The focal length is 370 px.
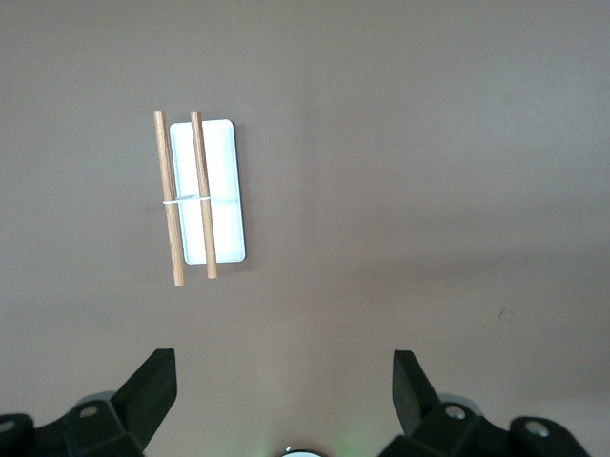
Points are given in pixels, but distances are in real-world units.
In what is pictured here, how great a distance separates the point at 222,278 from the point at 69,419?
1.842 ft

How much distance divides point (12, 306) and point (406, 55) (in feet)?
2.70

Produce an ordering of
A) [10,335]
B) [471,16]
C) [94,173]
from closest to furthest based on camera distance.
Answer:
[471,16]
[94,173]
[10,335]

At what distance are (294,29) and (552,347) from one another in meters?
0.71

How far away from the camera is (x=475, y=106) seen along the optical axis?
1.977 feet

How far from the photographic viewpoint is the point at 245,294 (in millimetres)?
660

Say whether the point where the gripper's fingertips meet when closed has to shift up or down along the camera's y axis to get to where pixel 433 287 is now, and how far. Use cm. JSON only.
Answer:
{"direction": "down", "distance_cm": 3.4}

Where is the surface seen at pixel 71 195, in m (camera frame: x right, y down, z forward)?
(-0.415, -0.065, 0.642)

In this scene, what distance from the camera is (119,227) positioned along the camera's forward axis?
648 mm

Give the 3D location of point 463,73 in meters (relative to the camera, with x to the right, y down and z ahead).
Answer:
(0.253, -0.258, 0.596)

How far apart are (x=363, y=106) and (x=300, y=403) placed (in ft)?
1.78

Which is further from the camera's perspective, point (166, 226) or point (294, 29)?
point (166, 226)

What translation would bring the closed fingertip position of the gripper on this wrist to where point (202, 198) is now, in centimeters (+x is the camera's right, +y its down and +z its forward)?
(-14.0, -11.1, 36.2)

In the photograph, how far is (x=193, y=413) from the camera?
696 millimetres

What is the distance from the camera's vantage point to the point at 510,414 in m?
0.68

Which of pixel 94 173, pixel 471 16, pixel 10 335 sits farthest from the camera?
pixel 10 335

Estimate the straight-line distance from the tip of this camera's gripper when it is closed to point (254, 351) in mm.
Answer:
540

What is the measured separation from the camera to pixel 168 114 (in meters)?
0.62

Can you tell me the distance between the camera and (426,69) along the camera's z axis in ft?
1.96

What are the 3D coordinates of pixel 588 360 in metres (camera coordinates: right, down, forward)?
(0.506, 0.231, 0.660)

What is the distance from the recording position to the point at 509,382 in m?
0.67

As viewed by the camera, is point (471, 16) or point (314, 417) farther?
point (314, 417)

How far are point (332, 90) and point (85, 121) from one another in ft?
1.38

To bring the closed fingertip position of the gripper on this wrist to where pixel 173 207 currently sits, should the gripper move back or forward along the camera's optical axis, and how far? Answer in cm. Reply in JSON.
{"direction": "forward", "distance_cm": 35.1}

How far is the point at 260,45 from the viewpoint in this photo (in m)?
0.60

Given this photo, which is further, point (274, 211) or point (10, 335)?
point (10, 335)

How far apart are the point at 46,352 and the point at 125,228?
29.0 cm
